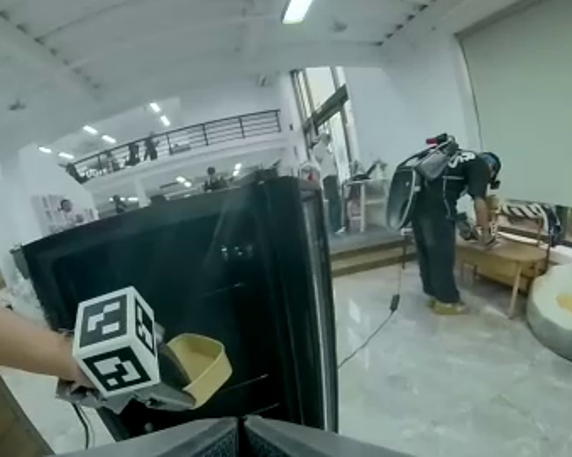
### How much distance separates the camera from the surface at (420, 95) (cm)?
Close to 312.2 cm.

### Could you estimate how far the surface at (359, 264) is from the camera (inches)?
It's 123.9 in away.

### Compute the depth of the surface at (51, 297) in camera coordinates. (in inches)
I'd estimate 10.2 in.

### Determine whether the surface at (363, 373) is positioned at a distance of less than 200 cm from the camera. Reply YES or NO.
YES

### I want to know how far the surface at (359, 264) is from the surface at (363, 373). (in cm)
Best guess: 190.7 cm.

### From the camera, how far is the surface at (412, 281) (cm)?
257.3 cm, roughly.

